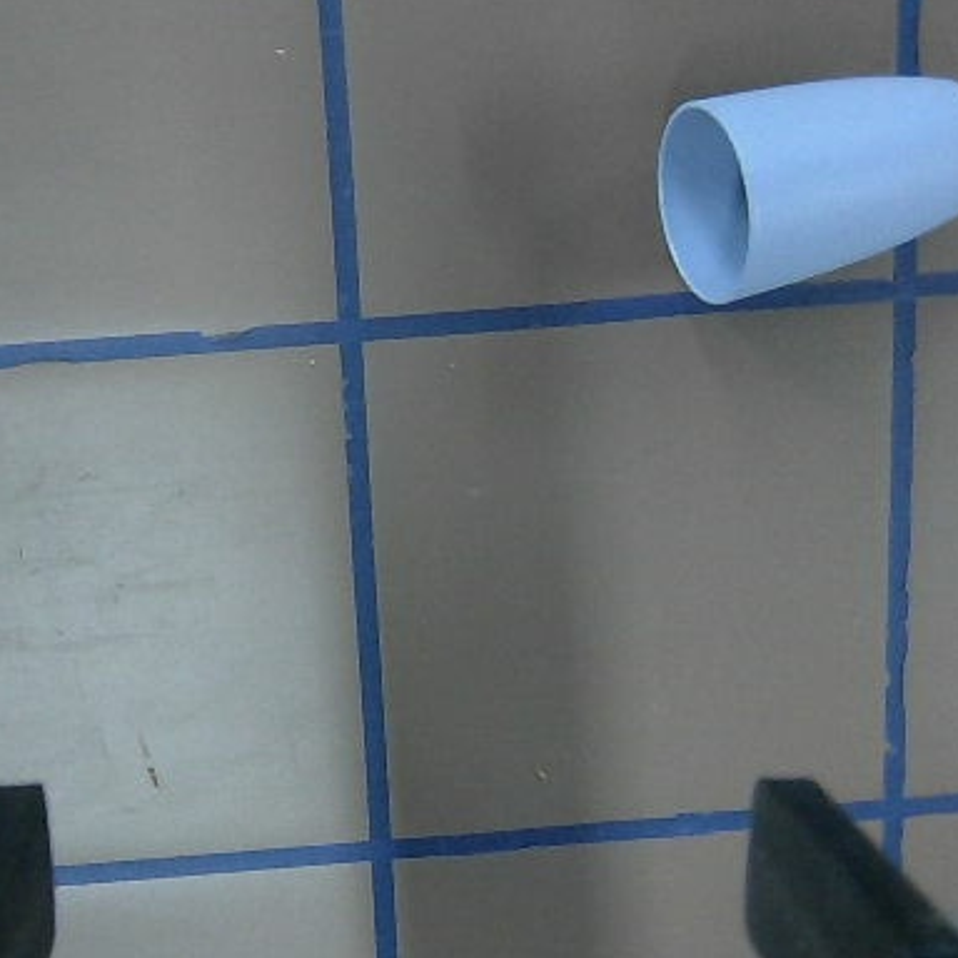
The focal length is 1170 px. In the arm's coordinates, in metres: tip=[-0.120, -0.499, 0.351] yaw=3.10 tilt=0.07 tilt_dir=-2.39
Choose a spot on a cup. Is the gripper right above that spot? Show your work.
Cup: pixel (802, 180)
Going straight down, the gripper lands at: (318, 482)
Gap right in the picture ≈ 0.176 m
Gap up in the picture ≈ 0.116 m
Picture right, in the arm's axes = (cos(yaw), sin(yaw)) = (cos(3.10), sin(3.10)) = (-0.999, 0.042)
Picture up, in the arm's axes = (-sin(yaw), cos(yaw)) = (-0.042, -0.999)
Move = gap right × picture right + gap up × picture up = 0.176 × (-0.999, 0.042) + 0.116 × (-0.042, -0.999) = (-0.181, -0.108) m
Target = tip + move = (-0.120, -0.499) + (-0.181, -0.108) = (-0.301, -0.607) m
Length of the move = √((-0.181)² + (-0.108)²) = 0.211 m
Lined up (within 0.02 m)? 0.211 ≥ 0.02, so no
